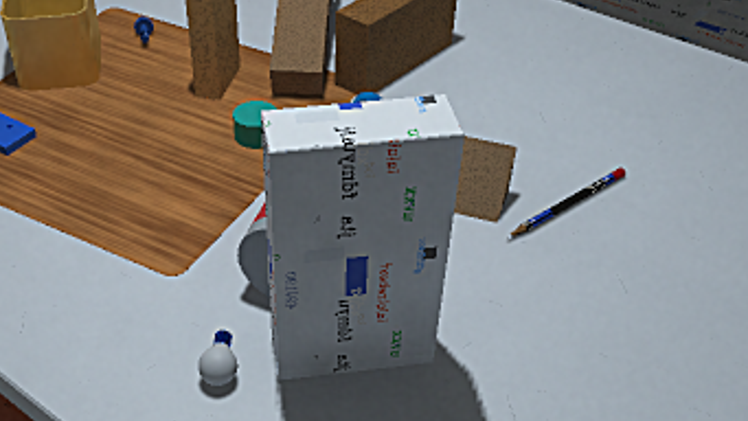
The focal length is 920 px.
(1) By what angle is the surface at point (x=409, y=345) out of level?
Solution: 90°
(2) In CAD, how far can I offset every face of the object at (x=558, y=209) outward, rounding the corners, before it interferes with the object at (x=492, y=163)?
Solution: 1.7 centimetres
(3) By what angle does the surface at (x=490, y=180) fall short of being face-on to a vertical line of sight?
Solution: 47°
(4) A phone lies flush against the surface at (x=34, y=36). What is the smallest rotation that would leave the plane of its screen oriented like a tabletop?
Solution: 90°
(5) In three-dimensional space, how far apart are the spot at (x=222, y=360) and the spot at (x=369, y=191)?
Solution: 15.9 centimetres
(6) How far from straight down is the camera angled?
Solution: 50°
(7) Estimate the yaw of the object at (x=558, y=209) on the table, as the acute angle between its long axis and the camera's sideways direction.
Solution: 40°
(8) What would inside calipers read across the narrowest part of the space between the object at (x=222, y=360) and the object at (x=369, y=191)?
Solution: 2.6 centimetres
